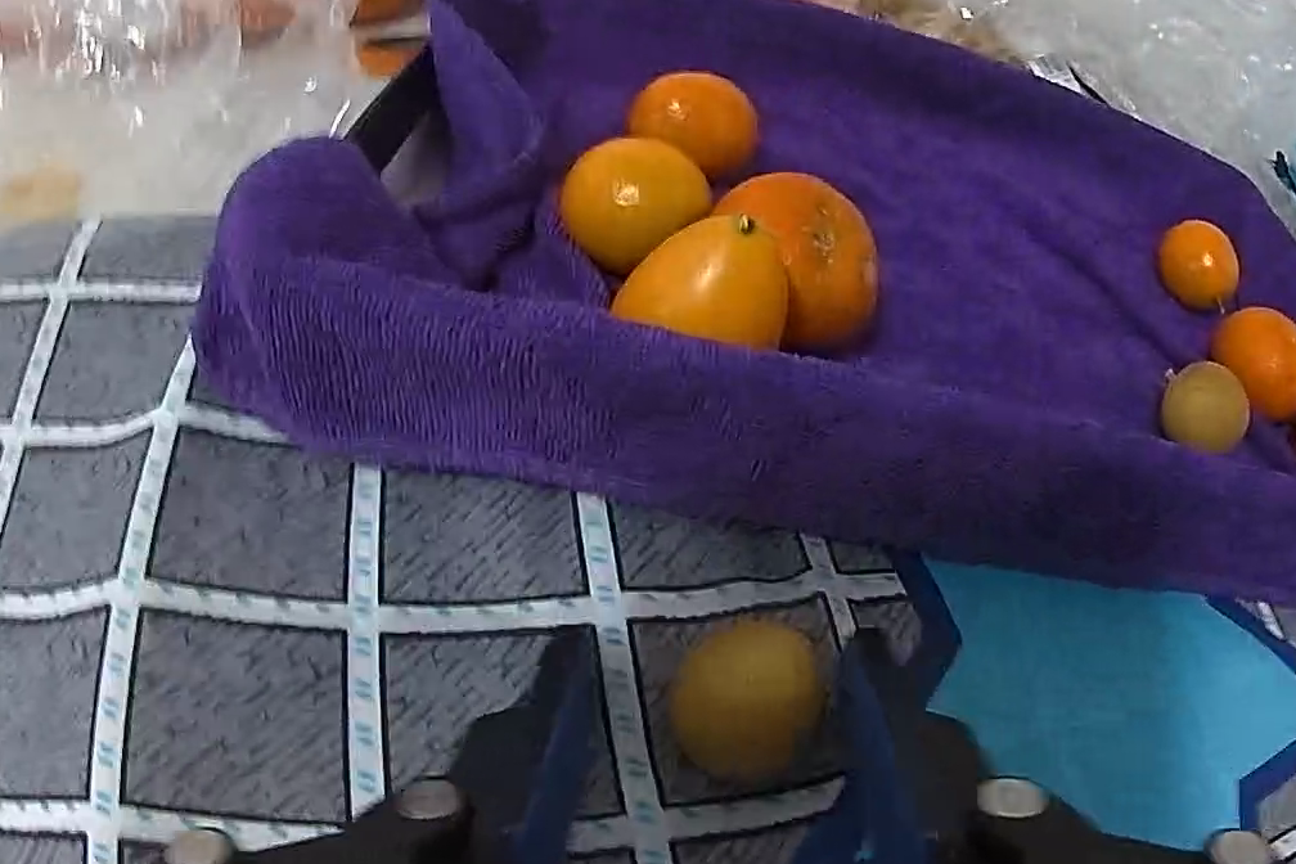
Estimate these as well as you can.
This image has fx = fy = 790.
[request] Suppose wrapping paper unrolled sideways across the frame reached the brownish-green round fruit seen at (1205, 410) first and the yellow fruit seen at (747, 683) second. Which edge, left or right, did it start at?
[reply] Right.
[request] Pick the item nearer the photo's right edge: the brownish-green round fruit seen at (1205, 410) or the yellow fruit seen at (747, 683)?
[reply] The brownish-green round fruit.
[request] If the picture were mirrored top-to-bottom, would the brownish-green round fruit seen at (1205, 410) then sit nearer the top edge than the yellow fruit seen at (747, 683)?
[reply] No.
